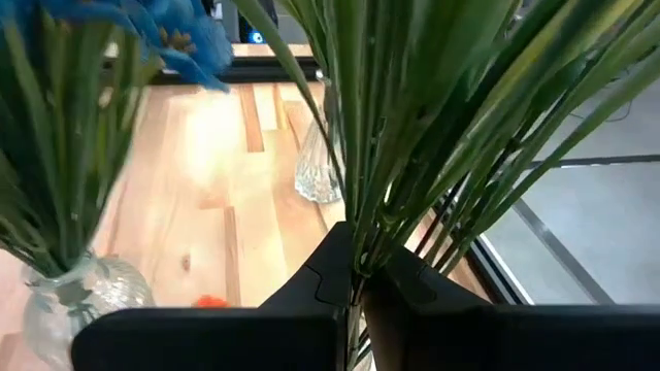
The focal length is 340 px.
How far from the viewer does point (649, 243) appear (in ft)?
5.394

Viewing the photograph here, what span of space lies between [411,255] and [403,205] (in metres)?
0.012

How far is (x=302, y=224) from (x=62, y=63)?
0.924 feet

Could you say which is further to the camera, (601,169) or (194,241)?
(601,169)

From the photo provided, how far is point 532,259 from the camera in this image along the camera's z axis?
4.916ft

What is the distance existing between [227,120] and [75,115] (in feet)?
1.311

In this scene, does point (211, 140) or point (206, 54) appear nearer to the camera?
point (206, 54)

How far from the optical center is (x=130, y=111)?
142 mm

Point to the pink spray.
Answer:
[359, 262]

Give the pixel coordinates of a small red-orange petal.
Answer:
[211,302]

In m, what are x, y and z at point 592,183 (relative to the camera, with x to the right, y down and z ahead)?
(1.561, 0.001, 1.951)

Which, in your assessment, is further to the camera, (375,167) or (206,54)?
(206,54)

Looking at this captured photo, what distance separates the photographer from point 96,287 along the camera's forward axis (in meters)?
0.180

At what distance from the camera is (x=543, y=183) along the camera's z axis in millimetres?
1903

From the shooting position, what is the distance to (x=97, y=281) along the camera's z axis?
0.592ft

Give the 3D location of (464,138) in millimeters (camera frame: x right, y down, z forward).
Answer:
(29, -10, 72)

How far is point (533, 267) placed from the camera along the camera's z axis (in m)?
1.465

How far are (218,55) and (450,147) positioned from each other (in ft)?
0.266

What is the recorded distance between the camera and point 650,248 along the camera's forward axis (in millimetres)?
1621
